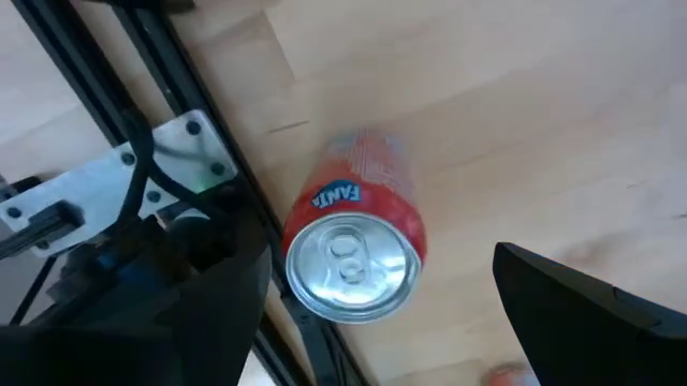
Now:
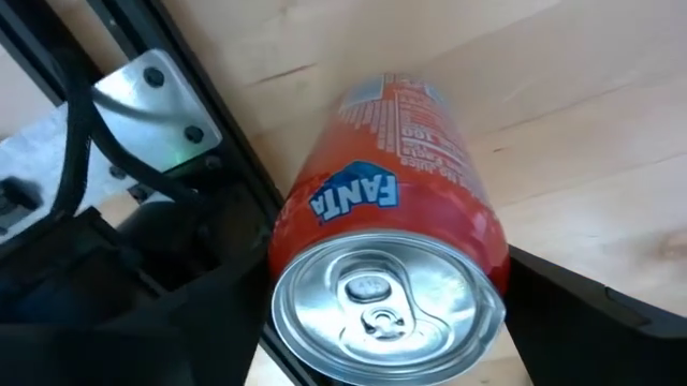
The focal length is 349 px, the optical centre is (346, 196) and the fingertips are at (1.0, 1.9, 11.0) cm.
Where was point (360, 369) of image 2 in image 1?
[337, 313]
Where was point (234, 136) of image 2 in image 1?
[245, 172]
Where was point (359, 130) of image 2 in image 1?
[340, 162]
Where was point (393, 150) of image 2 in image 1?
[359, 173]
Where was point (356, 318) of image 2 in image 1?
[336, 269]
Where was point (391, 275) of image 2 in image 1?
[356, 240]
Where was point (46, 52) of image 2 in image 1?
[116, 111]
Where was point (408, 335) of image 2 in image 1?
[366, 280]
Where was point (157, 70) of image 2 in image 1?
[196, 123]
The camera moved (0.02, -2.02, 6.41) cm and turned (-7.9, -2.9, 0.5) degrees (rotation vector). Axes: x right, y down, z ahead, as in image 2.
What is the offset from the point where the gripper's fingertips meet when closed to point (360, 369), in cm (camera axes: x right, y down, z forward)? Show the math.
In image 1: (337, 313)
Lens distortion: small
Corrected for the turn = (337, 313) rotated by (7.9, 2.9, -0.5) degrees = (355, 262)
Parallax in y = 262 - 369 = -107 px
Pixels from centre = 262 - 196 = 66 px
Depth = (focal length * move down - pixels from centre * move ahead) / parallax = (349 * (-2.02) - 66 * 6.41) / (-107) = (-704.98 - 423.06) / (-107) = -1128.04 / (-107) = 10.5 cm
Right of the camera = (x - centre x) * depth / focal length = (360 - 346) * 10.5 / 349 = 0.4 cm
Down from the camera = (y - centre y) * depth / focal length = (369 - 196) * 10.5 / 349 = 5.2 cm
From the fingertips = (right, down, depth) - fingertips = (0.4, 5.2, 10.5) - (1.0, 1.9, 11.0) = (-0.6, 3.3, -0.5) cm
Between the fingers? no
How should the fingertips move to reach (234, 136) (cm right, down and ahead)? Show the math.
In image 1: (245, 172)
Lens distortion: small
Corrected for the turn = (245, 172) rotated by (7.9, 2.9, -0.5) degrees = (262, 124)
Parallax in x = 262 - 234 = 28 px
Pixels from centre = 262 - 346 = -84 px
Depth = (focal length * move right - pixels from centre * move ahead) / parallax = (349 * 0.02 - (-84) * 6.41) / 28 = (6.98 - (-538.44)) / 28 = 545.42 / 28 = 19.5 cm
Right of the camera = (x - centre x) * depth / focal length = (234 - 346) * 19.5 / 349 = -6.3 cm
Down from the camera = (y - centre y) * depth / focal length = (136 - 196) * 19.5 / 349 = -3.4 cm
From the fingertips = (right, down, depth) - fingertips = (-6.3, -3.4, 19.5) - (1.0, 1.9, 11.0) = (-7.3, -5.3, 8.5) cm
Between the fingers? no
